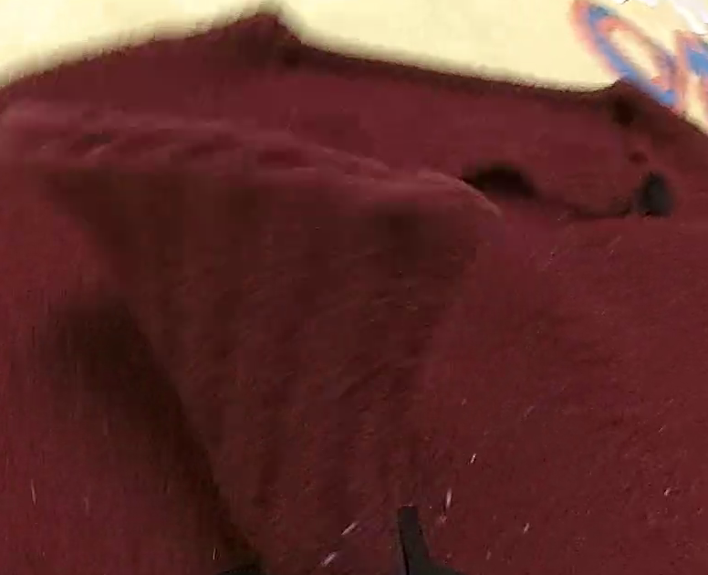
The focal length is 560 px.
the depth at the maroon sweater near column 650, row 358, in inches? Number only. 6.5
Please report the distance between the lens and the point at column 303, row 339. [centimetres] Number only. 12.4
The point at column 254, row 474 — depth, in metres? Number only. 0.113
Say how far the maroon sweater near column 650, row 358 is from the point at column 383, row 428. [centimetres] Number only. 10.2
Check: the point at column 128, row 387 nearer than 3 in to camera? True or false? false
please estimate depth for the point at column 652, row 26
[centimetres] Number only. 30.7
